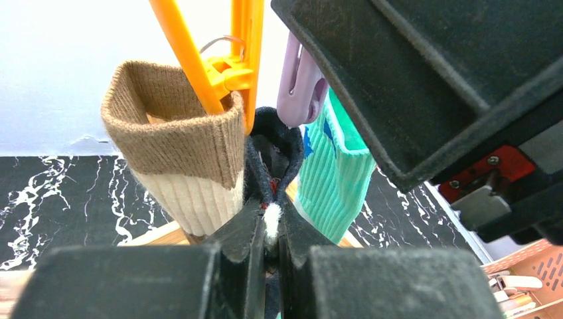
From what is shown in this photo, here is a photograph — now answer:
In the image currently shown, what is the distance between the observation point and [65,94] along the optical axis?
0.466 m

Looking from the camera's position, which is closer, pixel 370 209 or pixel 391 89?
pixel 391 89

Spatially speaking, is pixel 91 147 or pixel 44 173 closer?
pixel 44 173

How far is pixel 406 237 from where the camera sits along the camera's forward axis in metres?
0.615

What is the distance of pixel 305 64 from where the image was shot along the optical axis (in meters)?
0.104

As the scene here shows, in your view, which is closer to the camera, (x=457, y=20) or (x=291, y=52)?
(x=457, y=20)

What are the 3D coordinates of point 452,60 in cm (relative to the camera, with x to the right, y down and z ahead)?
(3.8, -2.2, 6.2)

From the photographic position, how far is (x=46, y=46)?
410 mm

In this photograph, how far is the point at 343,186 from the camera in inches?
5.87

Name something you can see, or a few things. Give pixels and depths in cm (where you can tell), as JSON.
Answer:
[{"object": "brown-and-beige sock", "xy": [179, 159]}, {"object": "orange clip", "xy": [226, 59], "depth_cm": 8.3}, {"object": "dark navy sock", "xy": [272, 150], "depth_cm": 13.8}, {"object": "purple clip", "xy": [299, 93], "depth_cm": 11.1}, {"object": "teal-green sock", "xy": [334, 179], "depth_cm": 15.6}]

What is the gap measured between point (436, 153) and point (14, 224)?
1.907 ft

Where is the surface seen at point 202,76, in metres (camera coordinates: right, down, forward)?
(-0.020, -0.023, 0.077)

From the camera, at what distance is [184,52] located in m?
0.073

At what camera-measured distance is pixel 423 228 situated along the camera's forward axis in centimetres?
64.7

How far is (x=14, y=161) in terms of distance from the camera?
504mm

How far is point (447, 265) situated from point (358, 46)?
0.066 m

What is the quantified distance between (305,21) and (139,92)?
58mm

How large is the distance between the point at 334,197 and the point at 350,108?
9.1 cm
